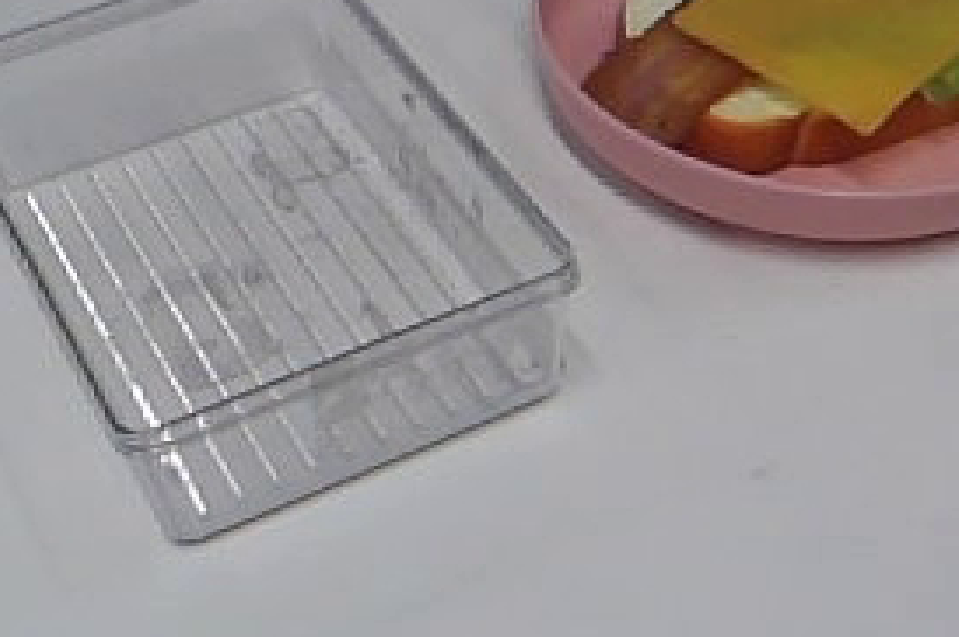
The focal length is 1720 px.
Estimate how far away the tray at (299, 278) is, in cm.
52.5
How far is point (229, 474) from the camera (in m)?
0.46
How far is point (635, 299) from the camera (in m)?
0.53
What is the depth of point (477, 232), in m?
0.53
